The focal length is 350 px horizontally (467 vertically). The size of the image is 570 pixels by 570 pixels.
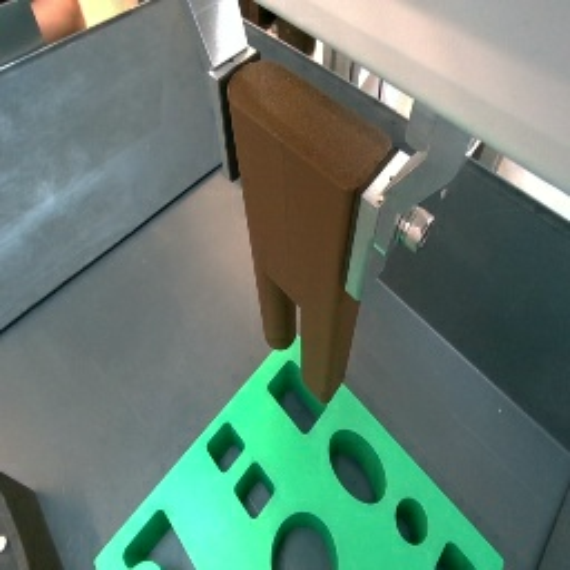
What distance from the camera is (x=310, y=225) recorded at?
0.133m

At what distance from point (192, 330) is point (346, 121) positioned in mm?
358

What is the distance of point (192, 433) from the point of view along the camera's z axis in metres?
0.378

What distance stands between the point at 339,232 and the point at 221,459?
287mm

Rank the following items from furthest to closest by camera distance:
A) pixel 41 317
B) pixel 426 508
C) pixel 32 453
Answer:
pixel 41 317, pixel 32 453, pixel 426 508

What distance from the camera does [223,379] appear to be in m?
0.409

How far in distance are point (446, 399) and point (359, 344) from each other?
0.107 metres

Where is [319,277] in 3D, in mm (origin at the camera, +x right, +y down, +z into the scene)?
(17, -2, 146)

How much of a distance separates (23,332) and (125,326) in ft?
0.426

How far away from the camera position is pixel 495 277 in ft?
1.120

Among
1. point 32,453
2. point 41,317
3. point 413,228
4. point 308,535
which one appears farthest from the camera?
point 41,317

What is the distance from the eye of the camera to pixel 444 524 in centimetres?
28.8

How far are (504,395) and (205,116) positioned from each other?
1.672 feet

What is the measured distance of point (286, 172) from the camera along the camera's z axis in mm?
129

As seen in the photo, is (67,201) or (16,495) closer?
(16,495)

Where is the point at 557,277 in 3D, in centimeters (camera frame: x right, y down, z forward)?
(24.2, -0.5, 29.8)

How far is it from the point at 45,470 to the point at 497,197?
489 millimetres

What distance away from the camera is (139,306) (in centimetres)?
46.0

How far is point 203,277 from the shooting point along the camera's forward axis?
18.98 inches

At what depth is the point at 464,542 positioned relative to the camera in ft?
0.924

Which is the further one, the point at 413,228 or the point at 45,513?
the point at 45,513

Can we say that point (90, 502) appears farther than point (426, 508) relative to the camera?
Yes

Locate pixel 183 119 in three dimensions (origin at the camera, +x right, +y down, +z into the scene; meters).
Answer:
(-0.147, -0.193, 0.537)
